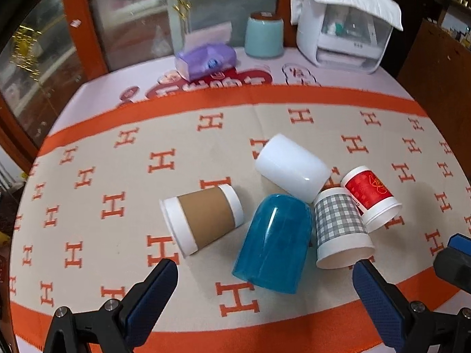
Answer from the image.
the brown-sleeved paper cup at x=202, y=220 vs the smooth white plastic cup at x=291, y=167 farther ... smooth white plastic cup
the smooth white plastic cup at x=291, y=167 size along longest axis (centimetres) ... 9.3
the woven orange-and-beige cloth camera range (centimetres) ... 30.8
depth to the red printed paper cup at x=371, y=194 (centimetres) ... 24.3
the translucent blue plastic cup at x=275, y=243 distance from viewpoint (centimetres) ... 21.4
